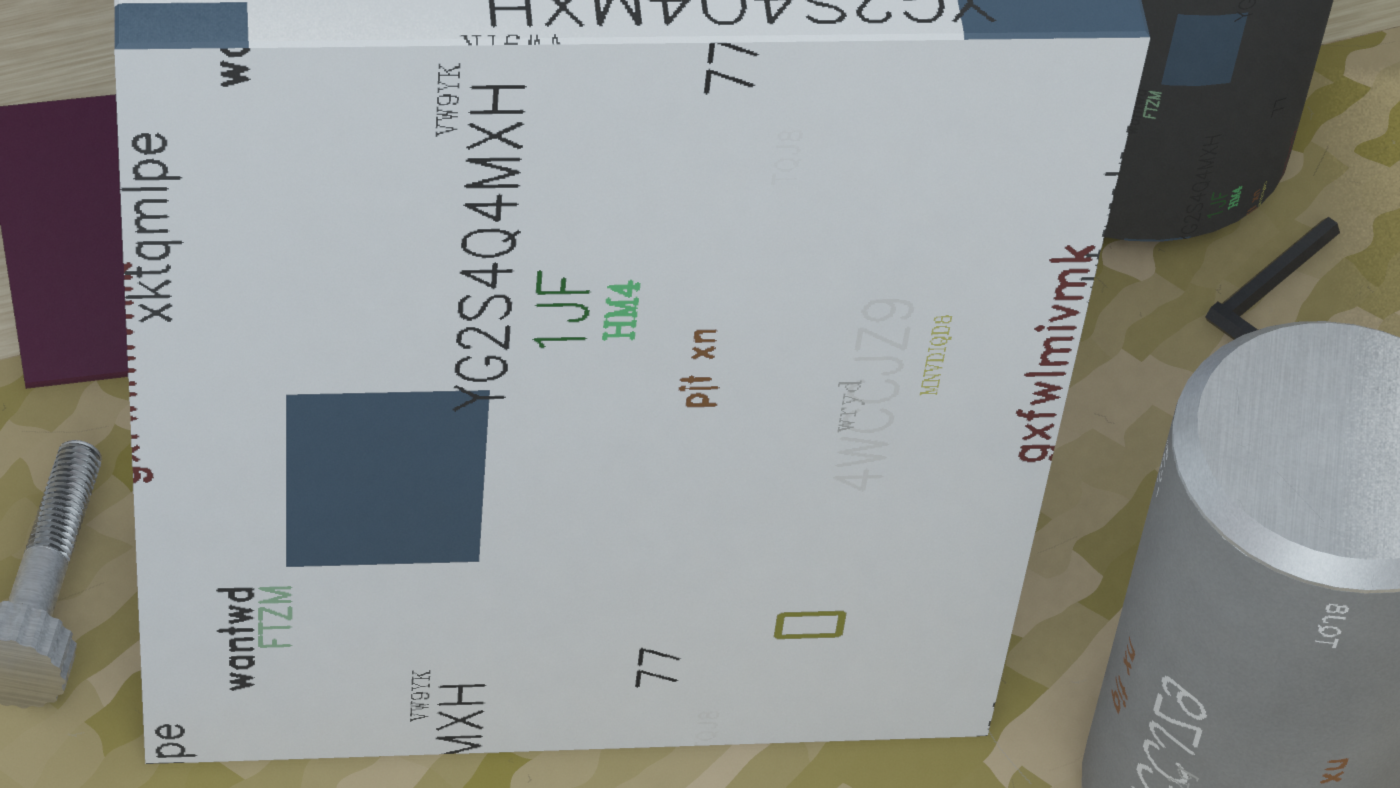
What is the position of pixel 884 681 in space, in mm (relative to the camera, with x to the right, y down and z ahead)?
(39, 60, 841)

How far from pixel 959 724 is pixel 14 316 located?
23.5 centimetres

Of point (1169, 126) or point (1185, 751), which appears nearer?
point (1185, 751)

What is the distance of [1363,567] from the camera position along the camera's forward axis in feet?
2.44

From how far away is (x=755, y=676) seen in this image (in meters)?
0.83

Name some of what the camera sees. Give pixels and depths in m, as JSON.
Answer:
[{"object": "hex key", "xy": [1269, 280], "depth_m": 0.947}, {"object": "bolt", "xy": [40, 582], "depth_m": 0.847}]

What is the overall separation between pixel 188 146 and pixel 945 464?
0.17 m

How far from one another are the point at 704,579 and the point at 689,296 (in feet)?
0.28

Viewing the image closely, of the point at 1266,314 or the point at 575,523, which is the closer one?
the point at 575,523

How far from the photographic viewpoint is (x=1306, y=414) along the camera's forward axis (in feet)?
2.51

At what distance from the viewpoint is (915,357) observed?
0.76 metres

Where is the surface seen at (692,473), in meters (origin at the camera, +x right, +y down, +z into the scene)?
(-0.001, 0.015, 0.781)

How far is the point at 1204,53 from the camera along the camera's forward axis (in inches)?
35.50

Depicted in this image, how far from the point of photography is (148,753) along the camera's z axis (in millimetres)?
835

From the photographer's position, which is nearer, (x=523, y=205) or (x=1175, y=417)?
(x=523, y=205)

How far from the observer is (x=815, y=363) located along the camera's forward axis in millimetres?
759

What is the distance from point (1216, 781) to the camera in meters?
0.80

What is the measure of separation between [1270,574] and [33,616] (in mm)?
259
